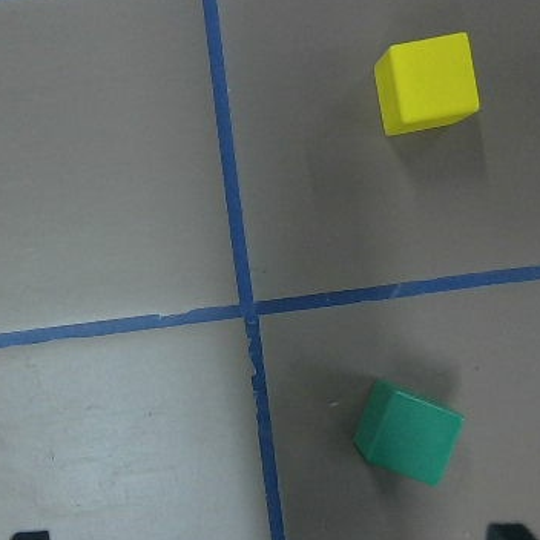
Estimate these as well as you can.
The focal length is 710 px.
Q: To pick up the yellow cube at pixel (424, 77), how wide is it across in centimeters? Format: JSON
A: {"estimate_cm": 6.3}
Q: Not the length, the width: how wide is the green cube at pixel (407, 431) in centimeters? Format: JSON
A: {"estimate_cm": 6.1}
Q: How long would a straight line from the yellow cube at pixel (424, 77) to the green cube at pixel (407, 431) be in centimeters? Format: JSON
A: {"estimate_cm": 22.3}
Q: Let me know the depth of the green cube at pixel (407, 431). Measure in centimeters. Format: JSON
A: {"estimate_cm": 45.2}
